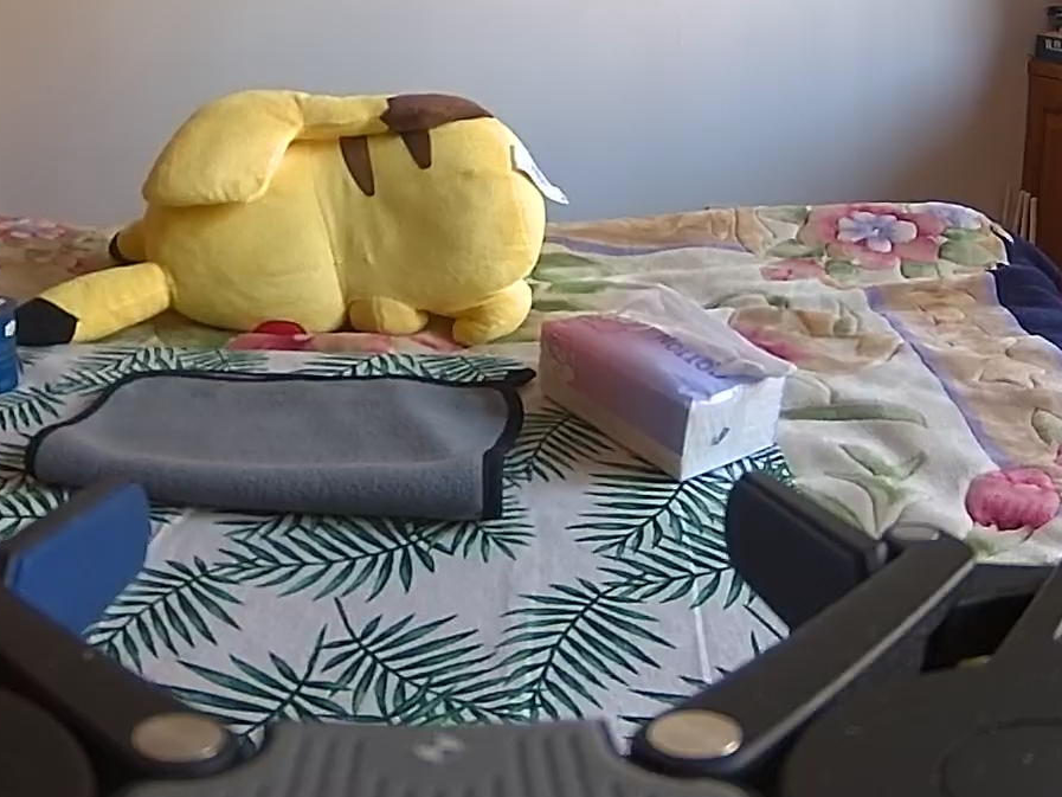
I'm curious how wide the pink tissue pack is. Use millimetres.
101mm

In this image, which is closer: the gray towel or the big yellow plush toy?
the gray towel

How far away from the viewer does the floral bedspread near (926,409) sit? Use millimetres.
602mm

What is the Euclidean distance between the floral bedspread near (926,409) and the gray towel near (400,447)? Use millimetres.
407mm

